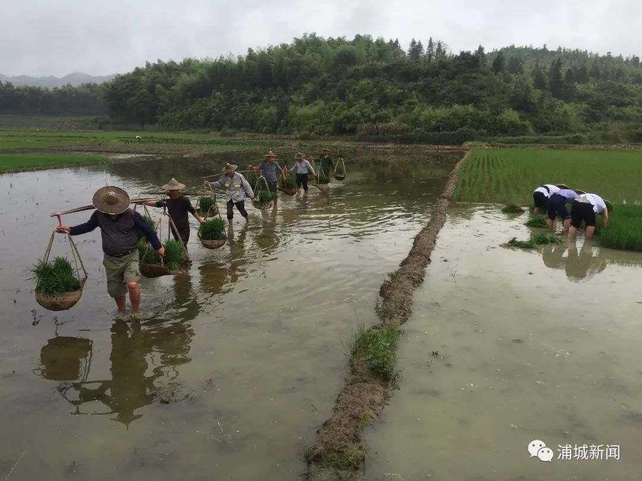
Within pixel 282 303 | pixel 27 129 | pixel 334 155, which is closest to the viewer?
pixel 282 303

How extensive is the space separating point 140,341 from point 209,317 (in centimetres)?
79

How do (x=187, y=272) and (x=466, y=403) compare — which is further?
(x=187, y=272)

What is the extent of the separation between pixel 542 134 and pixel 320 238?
38.5 metres

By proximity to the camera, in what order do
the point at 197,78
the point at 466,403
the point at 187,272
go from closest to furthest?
the point at 466,403
the point at 187,272
the point at 197,78

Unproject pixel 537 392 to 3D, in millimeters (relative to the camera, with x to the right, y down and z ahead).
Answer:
(1708, 1205, 3523)

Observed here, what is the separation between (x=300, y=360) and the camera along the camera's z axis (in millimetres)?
4105

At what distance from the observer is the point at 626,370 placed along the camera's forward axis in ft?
12.4

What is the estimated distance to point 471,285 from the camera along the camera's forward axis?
581 centimetres

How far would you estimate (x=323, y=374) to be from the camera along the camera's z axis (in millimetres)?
3898

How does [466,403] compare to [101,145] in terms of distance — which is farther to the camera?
[101,145]

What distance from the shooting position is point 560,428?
10.2 feet

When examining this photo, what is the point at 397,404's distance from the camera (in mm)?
3463

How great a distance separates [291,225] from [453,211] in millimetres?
4184

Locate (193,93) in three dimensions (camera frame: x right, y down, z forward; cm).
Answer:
(-2115, -2440, 7394)

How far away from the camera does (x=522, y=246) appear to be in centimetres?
758

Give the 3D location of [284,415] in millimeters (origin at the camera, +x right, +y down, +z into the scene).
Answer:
(-275, 1317, 3354)

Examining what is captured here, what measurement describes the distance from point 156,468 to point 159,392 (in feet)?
2.88

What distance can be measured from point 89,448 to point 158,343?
59.1 inches

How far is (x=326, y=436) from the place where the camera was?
3.00m

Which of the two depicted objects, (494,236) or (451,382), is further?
(494,236)

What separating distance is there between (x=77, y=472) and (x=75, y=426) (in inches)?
19.8

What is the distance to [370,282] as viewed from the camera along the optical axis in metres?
6.07
